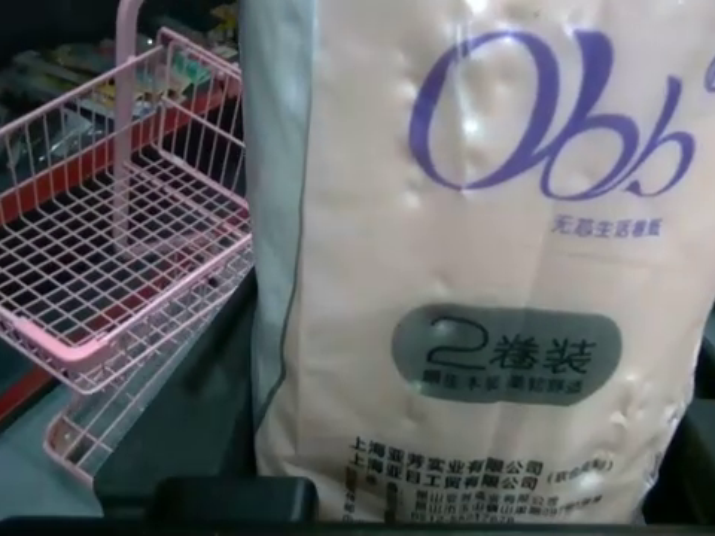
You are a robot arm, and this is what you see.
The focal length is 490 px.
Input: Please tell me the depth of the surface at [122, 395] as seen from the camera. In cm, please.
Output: 112.8 centimetres
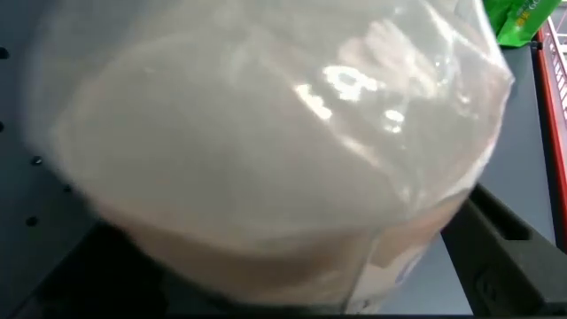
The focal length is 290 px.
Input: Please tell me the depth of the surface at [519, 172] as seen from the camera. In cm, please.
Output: 22.8 centimetres
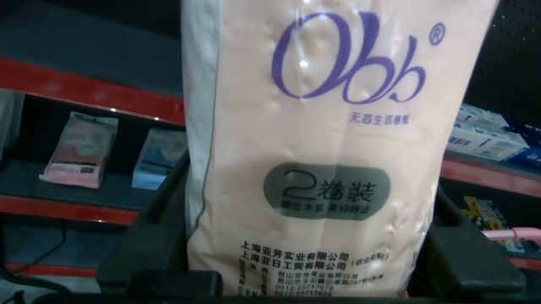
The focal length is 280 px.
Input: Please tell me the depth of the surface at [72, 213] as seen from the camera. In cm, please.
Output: 64.1 centimetres
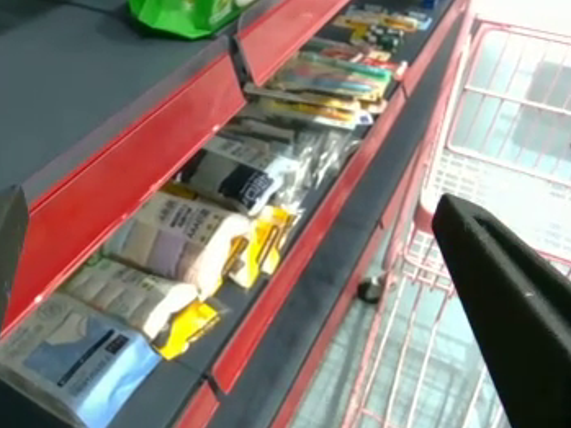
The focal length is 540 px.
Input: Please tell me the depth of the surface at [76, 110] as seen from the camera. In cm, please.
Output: 28.4 centimetres
